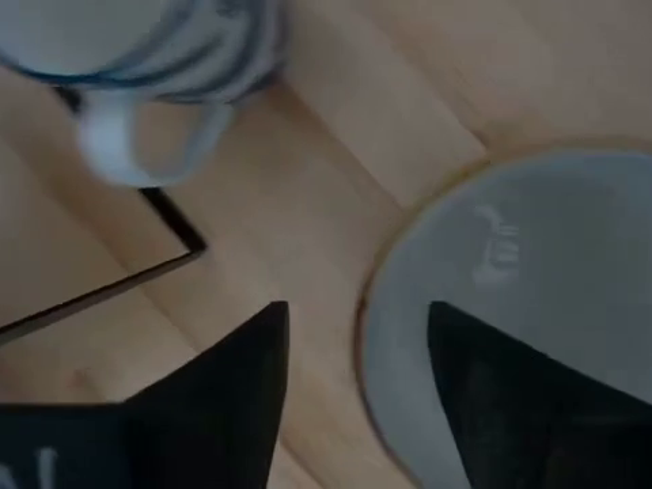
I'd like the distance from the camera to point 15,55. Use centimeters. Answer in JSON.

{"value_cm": 13.1}

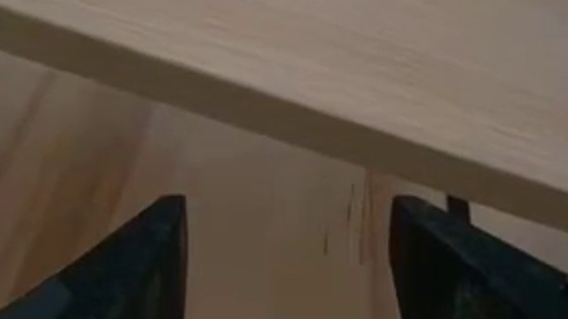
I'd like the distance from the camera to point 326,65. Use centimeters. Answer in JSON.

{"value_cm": 13.7}

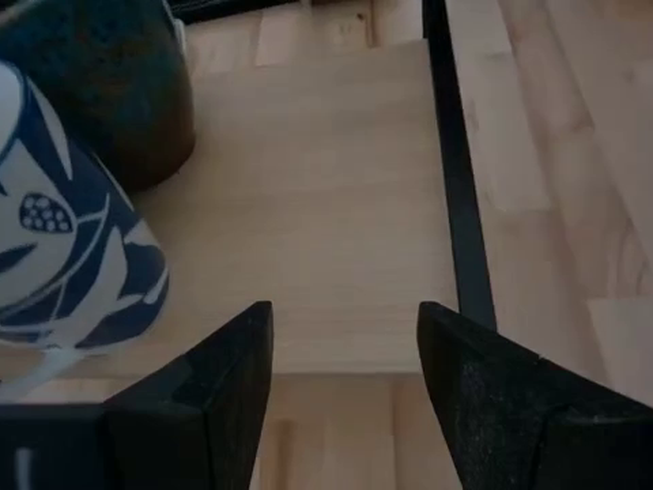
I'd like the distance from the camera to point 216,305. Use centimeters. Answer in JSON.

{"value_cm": 20.4}

